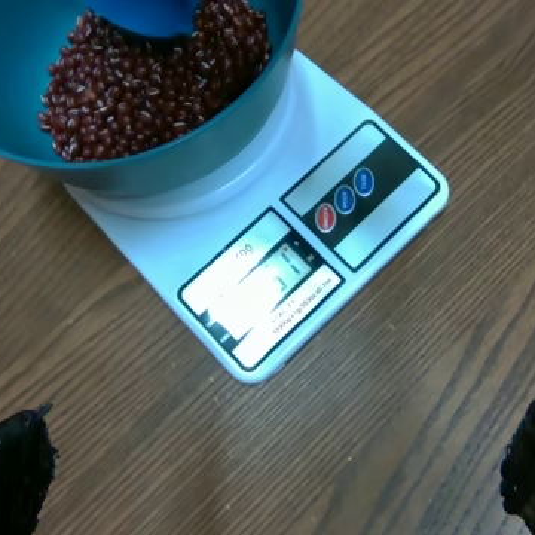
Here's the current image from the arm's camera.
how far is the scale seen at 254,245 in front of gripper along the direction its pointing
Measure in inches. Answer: About 6.3 in
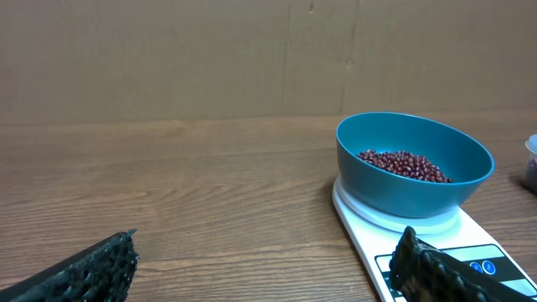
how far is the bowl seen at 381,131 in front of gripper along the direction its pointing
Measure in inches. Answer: About 11.6 in
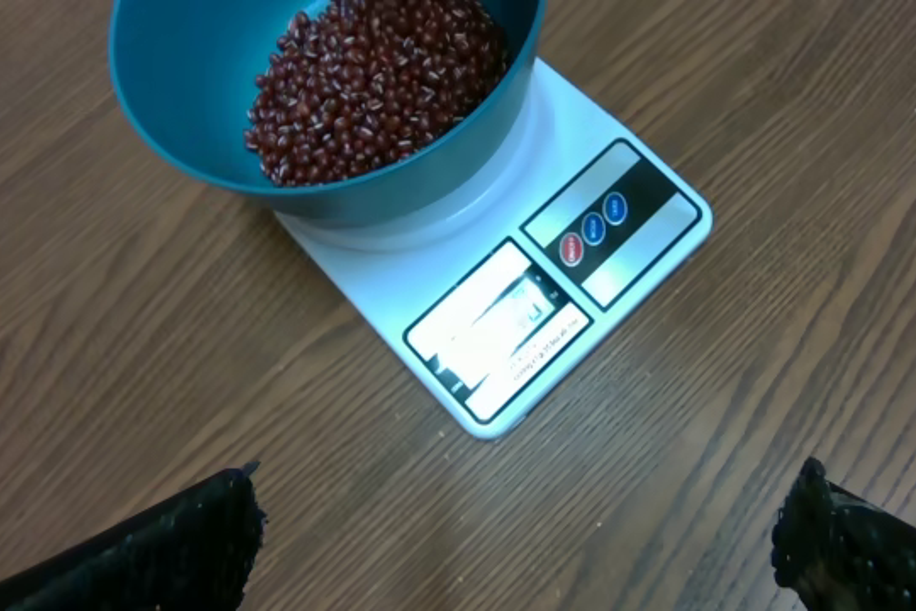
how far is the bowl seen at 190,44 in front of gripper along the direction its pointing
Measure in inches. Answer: About 7.4 in
